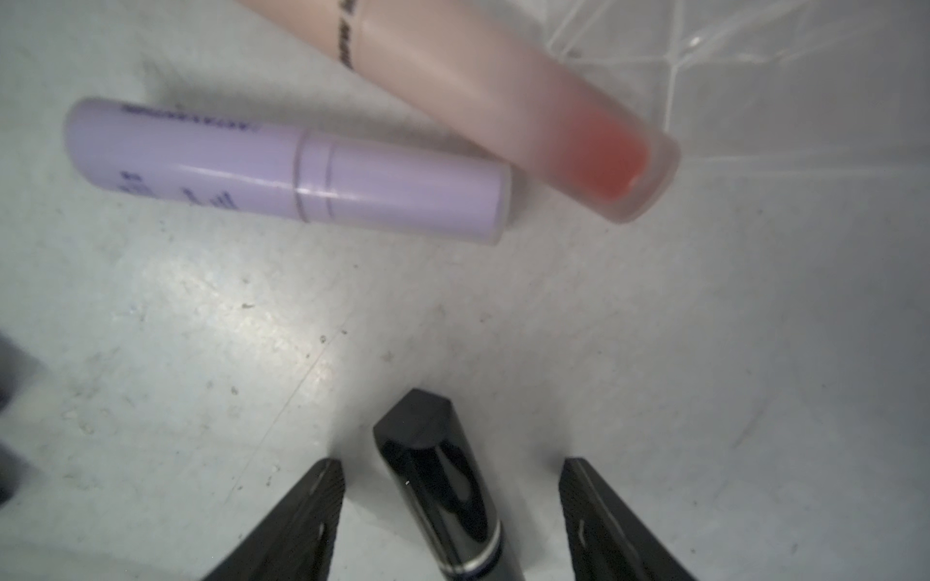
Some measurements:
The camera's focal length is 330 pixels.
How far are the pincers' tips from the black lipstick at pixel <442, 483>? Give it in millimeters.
21 millimeters
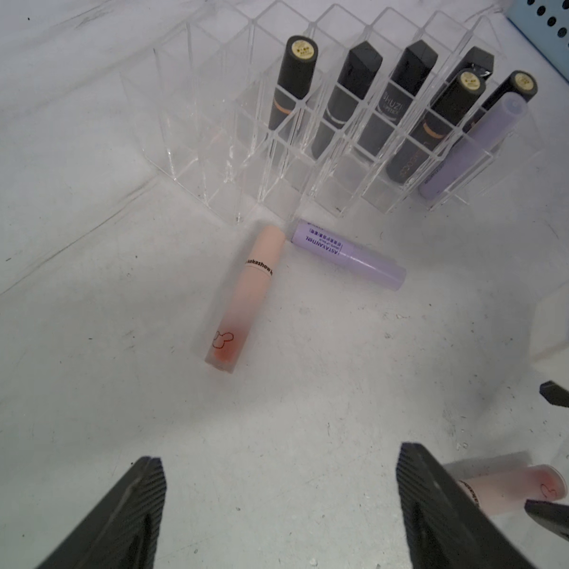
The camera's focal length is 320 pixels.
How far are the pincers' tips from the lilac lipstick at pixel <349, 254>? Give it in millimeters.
148 millimeters
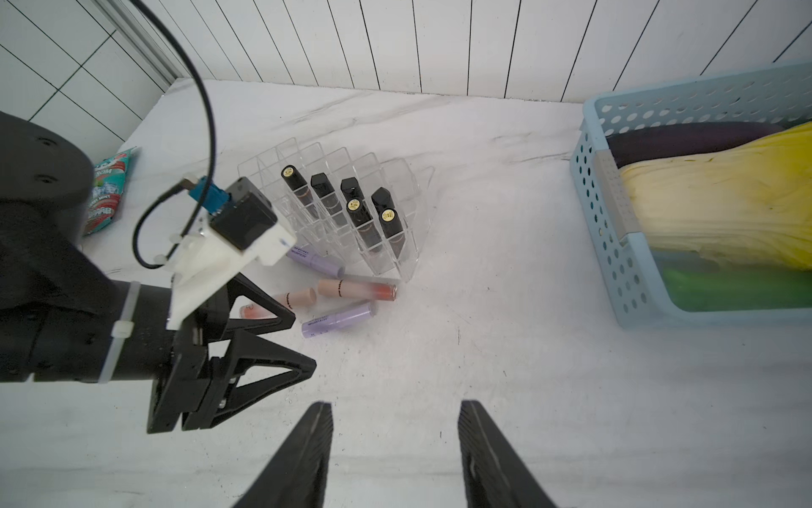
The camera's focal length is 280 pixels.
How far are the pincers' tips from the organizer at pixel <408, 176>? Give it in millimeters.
336 millimeters
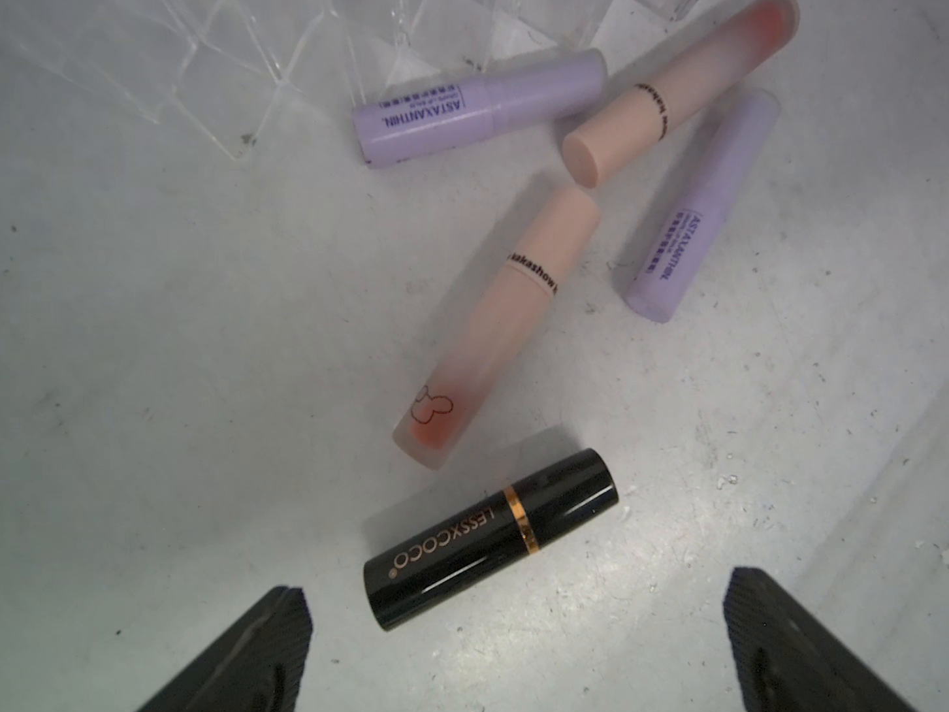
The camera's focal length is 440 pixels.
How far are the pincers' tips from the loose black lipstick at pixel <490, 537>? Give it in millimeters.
32 millimeters
